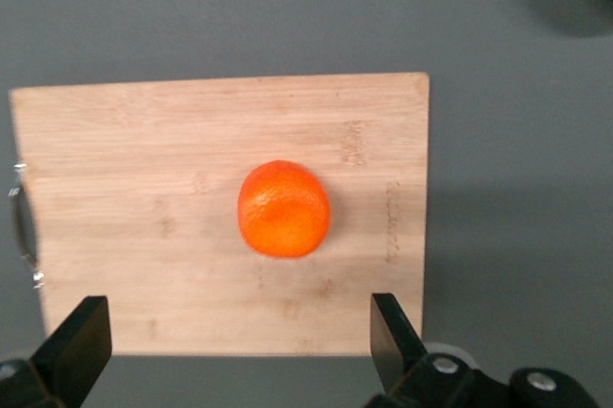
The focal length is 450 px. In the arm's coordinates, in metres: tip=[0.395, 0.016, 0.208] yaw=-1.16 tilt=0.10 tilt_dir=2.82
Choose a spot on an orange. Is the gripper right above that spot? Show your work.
Orange: pixel (283, 201)
Spot straight below the gripper: (269, 210)
Offset right in the image ≈ 0.009 m
Offset up in the image ≈ 0.007 m
Image right, in the arm's axes = (cos(yaw), sin(yaw)) = (cos(-1.16), sin(-1.16)) = (0.399, -0.917)
Image up, in the arm's axes = (-sin(yaw), cos(yaw)) = (0.917, 0.399)
Move = offset right × image right + offset up × image up = 0.009 × (0.399, -0.917) + 0.007 × (0.917, 0.399) = (0.010, -0.005) m
Goal = tip + move = (0.395, 0.016) + (0.010, -0.005) = (0.405, 0.011) m
Length of the move = √(0.010² + (-0.005)²) = 0.011 m
Lined up (within 0.02 m)? 0.011 < 0.02, so yes
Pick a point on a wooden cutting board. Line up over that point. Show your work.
Wooden cutting board: pixel (136, 166)
Spot straight below the gripper: (269, 210)
Offset right in the image ≈ -0.113 m
Offset up in the image ≈ 0.021 m
Image right, in the arm's axes = (cos(yaw), sin(yaw)) = (cos(-1.16), sin(-1.16)) = (0.399, -0.917)
Image up, in the arm's axes = (-sin(yaw), cos(yaw)) = (0.917, 0.399)
Move = offset right × image right + offset up × image up = -0.113 × (0.399, -0.917) + 0.021 × (0.917, 0.399) = (-0.026, 0.112) m
Goal = tip + move = (0.395, 0.016) + (-0.026, 0.112) = (0.369, 0.128) m
Length of the move = √((-0.026)² + 0.112²) = 0.115 m
Lined up before moving (within 0.02 m)? 0.115 ≥ 0.02, so no
